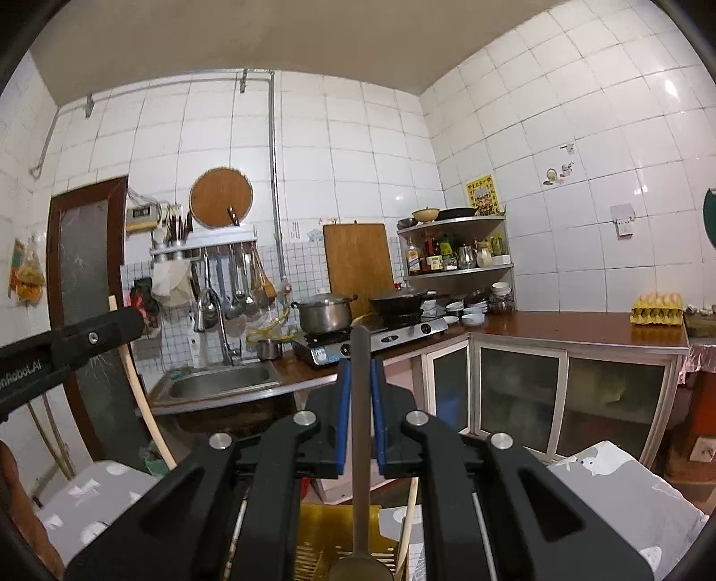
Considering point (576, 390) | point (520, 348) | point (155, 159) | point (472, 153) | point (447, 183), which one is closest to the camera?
point (576, 390)

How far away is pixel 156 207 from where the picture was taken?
1136 millimetres

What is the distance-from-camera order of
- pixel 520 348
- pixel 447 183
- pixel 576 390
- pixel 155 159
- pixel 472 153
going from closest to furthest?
pixel 576 390 → pixel 520 348 → pixel 155 159 → pixel 472 153 → pixel 447 183

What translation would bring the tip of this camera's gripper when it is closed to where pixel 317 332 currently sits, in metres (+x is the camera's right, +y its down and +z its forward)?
(-0.187, 0.139, 1.080)

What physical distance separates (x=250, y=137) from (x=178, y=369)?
141.1cm

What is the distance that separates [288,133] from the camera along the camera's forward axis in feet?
4.986

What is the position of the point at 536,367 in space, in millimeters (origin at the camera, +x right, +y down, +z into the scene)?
(779, 324, 998)

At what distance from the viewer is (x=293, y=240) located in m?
1.528

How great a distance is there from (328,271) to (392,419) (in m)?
1.554

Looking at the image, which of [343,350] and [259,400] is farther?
[343,350]

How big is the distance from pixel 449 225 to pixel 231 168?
1.388 metres

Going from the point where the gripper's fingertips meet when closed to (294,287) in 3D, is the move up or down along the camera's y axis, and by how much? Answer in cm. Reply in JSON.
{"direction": "up", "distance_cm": 7.1}

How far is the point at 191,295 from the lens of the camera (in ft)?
3.881

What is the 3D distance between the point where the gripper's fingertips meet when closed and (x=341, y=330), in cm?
112.2

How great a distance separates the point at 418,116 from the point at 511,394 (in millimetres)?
2252

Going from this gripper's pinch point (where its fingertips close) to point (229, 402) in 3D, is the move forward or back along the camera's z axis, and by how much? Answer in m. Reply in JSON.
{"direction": "forward", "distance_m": 0.686}

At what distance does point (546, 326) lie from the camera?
3.641ft

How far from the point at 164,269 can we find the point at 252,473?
1.361 metres

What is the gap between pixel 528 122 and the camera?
1.256 meters

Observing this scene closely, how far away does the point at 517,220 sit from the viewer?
5.022 ft

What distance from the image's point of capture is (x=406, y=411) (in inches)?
3.38

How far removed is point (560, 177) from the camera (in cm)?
119.0

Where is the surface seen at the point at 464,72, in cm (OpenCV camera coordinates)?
(84.0, -175.6, 153.7)

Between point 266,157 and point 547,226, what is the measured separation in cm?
175.3

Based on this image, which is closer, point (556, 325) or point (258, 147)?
point (556, 325)

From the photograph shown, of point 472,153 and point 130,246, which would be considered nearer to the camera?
point 130,246

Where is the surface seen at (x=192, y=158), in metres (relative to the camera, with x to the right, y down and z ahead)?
(-0.970, -0.788, 1.254)
